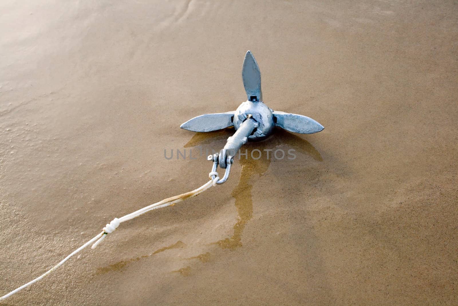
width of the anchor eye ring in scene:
30mm
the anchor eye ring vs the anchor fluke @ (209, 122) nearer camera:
the anchor eye ring
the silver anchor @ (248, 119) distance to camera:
928mm
